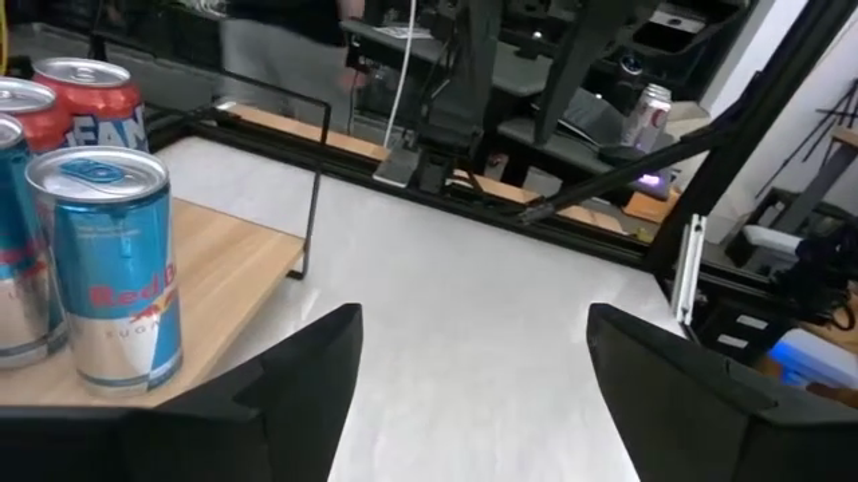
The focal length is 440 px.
> Move the jaws to point at the tall can seen at (99, 185): how far each way?
1: right by 156 mm, up by 16 mm
2: left by 156 mm, up by 16 mm
2
> Which way is the blue can seen at (31, 313) from the gripper, left or right?
1: right
2: left
2
> What's the approach distance from the fingertips to the tall can seen at (99, 185)?
1: 129 mm
2: 89 mm
3: 188 mm
2
